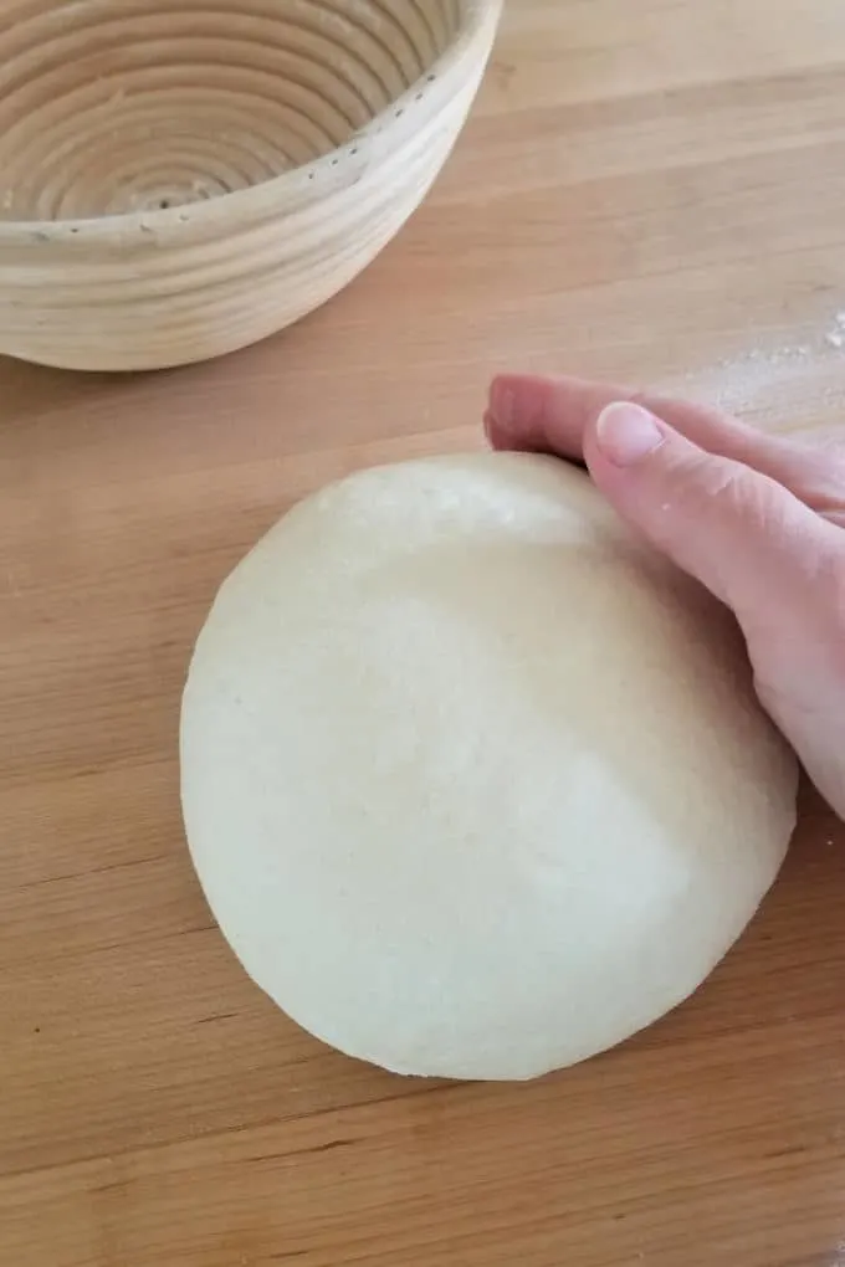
please estimate depth for the dough ball
I need it in m. Tell me briefly.

Approximately 0.52 metres.

Is it the point at 436,687 or the point at 700,384 that's closer to the camera? Tell me briefly.

Going with the point at 436,687.

Could you estimate how far the point at 513,498 is from the camera? I need it in m. Answer in a sentence.

Its depth is about 0.57 metres.

how far away is the point at 510,1004 from the camera in this shot
I need it in m. Tell me briefly.

About 0.53 metres.

